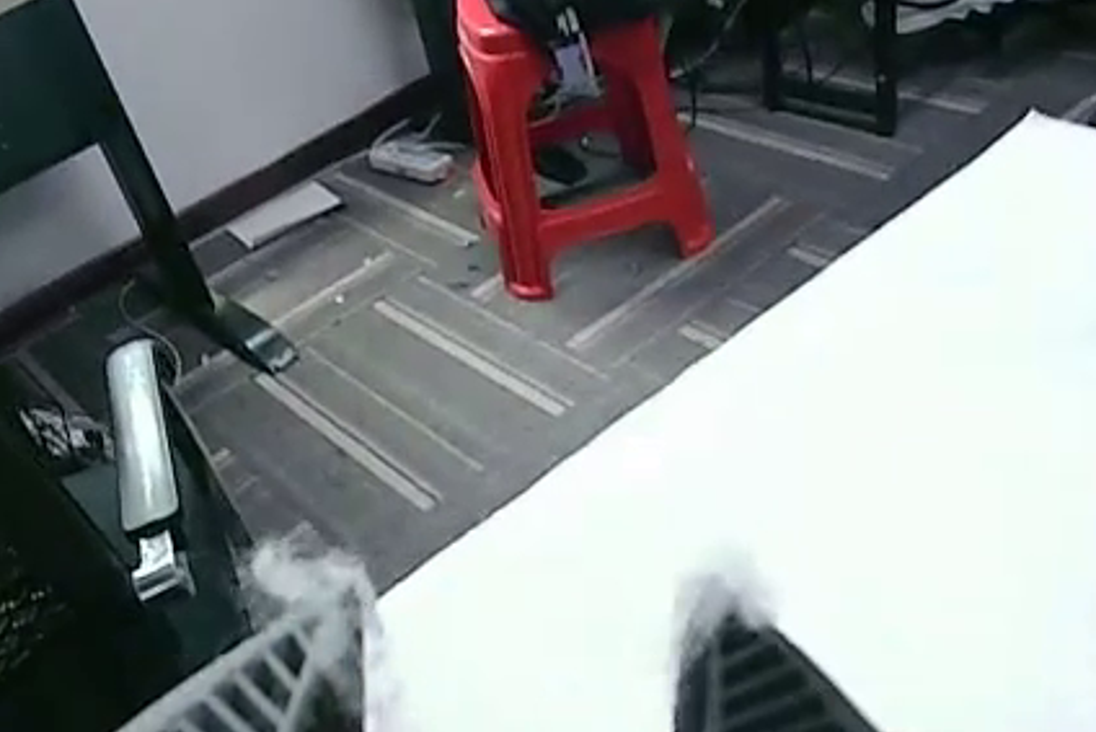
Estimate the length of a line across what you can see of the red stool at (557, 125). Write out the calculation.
Real size ≈ 26.2 cm
Edge pixels: (479, 148), (668, 93)
Apparent size = √((668 − 479)² + (148 − 93)²) = 197 px
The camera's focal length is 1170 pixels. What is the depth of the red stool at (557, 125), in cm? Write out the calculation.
Distance = focal length × real size / apparent size = 1170 × 26.2 / 197 = 155.6 cm
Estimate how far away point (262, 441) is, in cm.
159.1
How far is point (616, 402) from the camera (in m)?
1.494
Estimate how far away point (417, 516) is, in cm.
142.9
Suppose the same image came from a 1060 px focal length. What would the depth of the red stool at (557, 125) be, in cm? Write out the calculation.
Distance = focal length × real size / apparent size = 1060 × 26.2 / 197 = 141.0 cm
